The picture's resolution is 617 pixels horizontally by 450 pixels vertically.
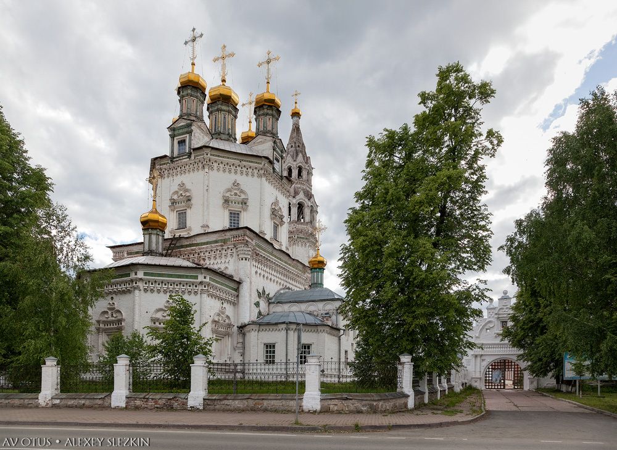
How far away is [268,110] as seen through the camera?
38094 mm

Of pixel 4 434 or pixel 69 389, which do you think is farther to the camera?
pixel 69 389

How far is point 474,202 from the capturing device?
1864 centimetres

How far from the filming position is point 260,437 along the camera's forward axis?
34.2ft

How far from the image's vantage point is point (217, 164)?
103 ft

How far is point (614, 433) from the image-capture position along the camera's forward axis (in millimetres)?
12086

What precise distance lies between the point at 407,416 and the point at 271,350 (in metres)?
13.8

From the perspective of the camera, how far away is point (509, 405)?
20359 millimetres

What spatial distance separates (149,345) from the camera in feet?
56.5

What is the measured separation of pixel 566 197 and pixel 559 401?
1184 centimetres

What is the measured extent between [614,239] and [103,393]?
15.8 m

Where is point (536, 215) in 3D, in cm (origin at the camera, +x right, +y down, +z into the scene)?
(765, -31, 1731)

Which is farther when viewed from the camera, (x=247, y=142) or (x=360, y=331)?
(x=247, y=142)

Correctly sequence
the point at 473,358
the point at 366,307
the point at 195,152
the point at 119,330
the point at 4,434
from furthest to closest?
1. the point at 473,358
2. the point at 195,152
3. the point at 119,330
4. the point at 366,307
5. the point at 4,434

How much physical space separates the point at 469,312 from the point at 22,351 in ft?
50.1

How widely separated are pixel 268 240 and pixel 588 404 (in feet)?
60.2

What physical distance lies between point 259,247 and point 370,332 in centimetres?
1301

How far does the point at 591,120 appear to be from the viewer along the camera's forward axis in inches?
628

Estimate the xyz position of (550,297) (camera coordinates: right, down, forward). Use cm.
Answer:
(849, 254, 1814)

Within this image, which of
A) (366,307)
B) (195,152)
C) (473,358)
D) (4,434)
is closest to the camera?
(4,434)

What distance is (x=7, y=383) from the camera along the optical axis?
58.6 ft

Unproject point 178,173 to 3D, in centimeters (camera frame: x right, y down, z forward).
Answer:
(-798, -314, 3169)

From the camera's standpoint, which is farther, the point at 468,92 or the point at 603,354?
the point at 468,92
